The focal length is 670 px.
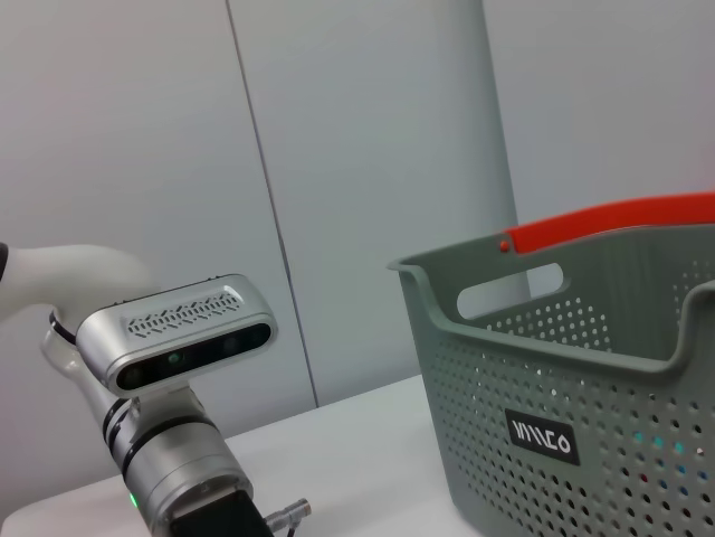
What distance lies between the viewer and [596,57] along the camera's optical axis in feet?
2.413

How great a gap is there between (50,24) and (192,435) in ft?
1.784

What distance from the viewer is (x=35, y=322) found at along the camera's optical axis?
0.774 m

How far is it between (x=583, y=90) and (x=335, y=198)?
0.328 m

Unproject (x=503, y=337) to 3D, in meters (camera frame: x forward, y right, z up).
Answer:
(0.385, 0.079, -0.038)

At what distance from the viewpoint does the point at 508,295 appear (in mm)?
980

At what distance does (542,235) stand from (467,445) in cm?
21.5

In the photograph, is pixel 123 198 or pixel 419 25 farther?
pixel 419 25

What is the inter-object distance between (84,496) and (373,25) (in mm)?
659

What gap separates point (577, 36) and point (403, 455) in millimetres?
489

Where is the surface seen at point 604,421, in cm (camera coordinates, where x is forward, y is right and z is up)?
(32.9, 11.6, -7.3)

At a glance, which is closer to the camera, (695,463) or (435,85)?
(695,463)

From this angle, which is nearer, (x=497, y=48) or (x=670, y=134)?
(x=670, y=134)

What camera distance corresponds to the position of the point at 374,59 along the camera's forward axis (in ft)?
2.932

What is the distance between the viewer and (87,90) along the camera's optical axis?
778 mm

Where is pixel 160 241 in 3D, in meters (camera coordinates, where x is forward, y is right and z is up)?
(0.817, -0.246, 0.035)

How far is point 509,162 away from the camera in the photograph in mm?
930

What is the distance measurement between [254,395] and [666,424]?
63.9 centimetres

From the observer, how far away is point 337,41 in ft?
2.870

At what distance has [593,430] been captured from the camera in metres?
0.338

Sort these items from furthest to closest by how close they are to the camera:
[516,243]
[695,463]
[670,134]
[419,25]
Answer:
1. [419,25]
2. [670,134]
3. [516,243]
4. [695,463]

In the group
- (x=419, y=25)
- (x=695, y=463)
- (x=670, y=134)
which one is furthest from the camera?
(x=419, y=25)

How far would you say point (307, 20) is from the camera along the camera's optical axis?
0.859 metres
